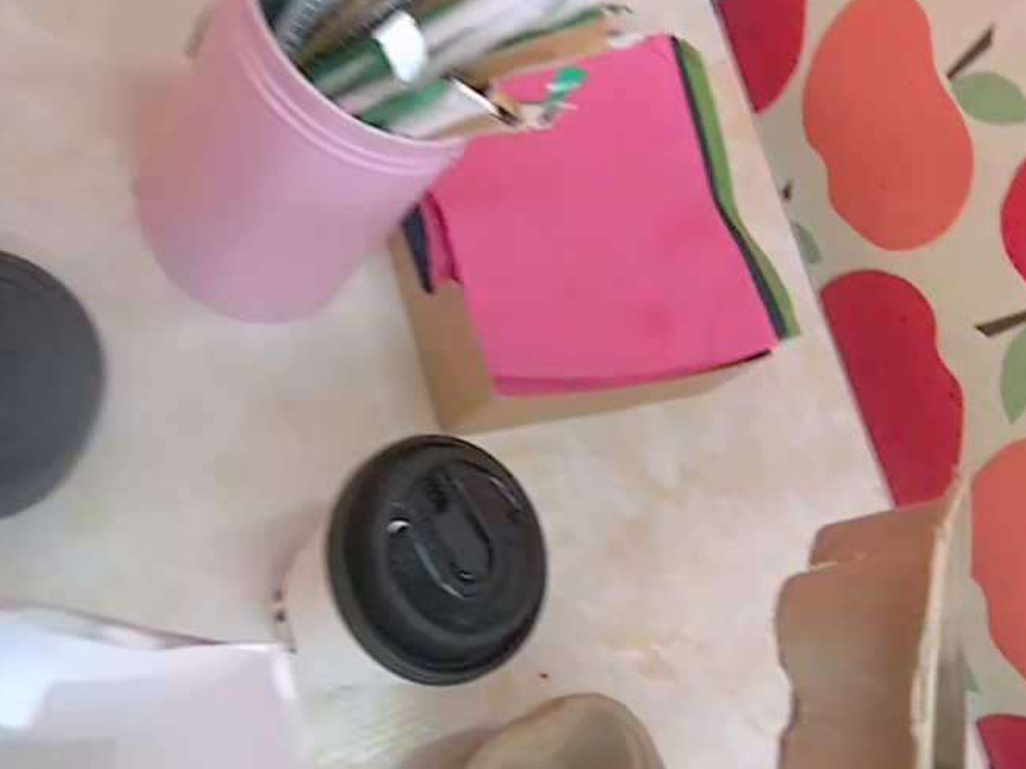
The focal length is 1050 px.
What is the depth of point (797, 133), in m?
0.86
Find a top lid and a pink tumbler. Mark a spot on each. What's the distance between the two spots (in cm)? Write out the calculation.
Top lid: pixel (439, 564), depth ≈ 37.7 cm
Pink tumbler: pixel (274, 187), depth ≈ 41.0 cm
Difference in the image plane ≈ 15.1 cm
Depth difference = 41.0 − 37.7 = 3.3 cm
Distance = √(difference in the image plane² + depth difference²) = √(15.1² + 3.3²) = 15.5 cm
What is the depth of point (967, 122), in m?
0.74
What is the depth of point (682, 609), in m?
0.60
